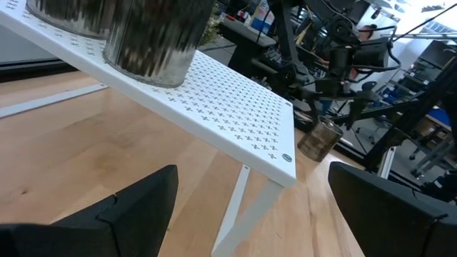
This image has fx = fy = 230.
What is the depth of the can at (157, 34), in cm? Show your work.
Real size: about 6.9 cm
Edges: (113, 22), (197, 46)
Size in pixels = sqrt((197 - 113)^2 + (46 - 22)^2) = 87 px
Depth = focal length * real size / size in pixels = 230 * 6.9 / 87 = 18.2 cm
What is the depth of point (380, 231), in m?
0.075
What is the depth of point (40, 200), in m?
0.219
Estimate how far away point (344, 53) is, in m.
0.574
